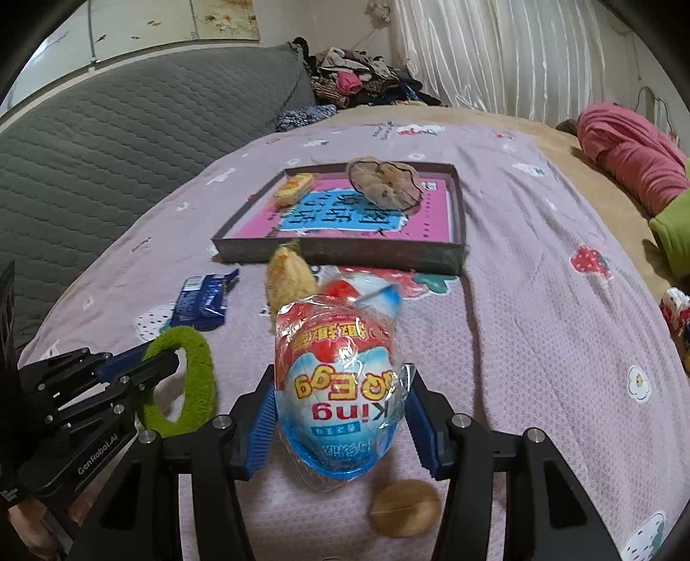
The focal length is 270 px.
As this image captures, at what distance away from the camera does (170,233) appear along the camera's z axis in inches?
16.26

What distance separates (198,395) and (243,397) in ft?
0.244

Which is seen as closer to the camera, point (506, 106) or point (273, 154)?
point (273, 154)

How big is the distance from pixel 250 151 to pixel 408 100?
143.6 cm

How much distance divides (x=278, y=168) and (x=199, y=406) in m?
0.533

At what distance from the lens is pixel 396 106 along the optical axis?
3.961ft

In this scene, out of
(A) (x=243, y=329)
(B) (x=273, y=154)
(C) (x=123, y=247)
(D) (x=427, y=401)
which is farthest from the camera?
(B) (x=273, y=154)

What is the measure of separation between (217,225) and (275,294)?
26.4 cm

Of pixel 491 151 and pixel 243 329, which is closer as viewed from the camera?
pixel 243 329

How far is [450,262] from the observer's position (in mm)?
234

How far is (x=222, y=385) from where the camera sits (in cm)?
18.2

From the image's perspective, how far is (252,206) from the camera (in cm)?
38.3

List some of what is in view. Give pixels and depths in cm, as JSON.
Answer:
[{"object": "wrapped toy egg", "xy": [341, 389], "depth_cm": 8.2}, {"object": "walnut", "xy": [405, 509], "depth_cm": 9.3}]

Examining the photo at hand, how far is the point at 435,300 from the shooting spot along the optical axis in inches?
8.60

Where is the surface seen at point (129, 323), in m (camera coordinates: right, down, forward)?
(-0.273, 0.028, 0.257)

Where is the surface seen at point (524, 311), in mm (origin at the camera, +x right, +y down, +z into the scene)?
(151, 8, 183)

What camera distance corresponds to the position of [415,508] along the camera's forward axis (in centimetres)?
9.2

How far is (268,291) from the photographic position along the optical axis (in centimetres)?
24.6
